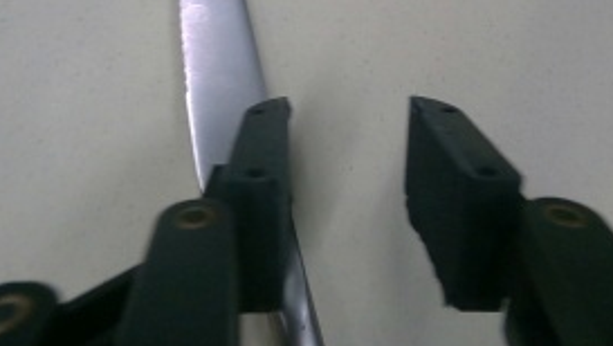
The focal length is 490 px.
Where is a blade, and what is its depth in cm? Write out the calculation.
Pixel: (221, 61)
Endpoints: (180, 19), (245, 11)
Size in pixels = sqrt((245 - 180)**2 + (19 - 11)**2) = 65 px
Physical size ~ 1.8 cm
Distance = focal length * physical size / size in pixels = 490 * 1.8 / 65 = 13.6 cm
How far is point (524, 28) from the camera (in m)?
0.155
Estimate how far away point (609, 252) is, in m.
0.062
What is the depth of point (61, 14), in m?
0.129
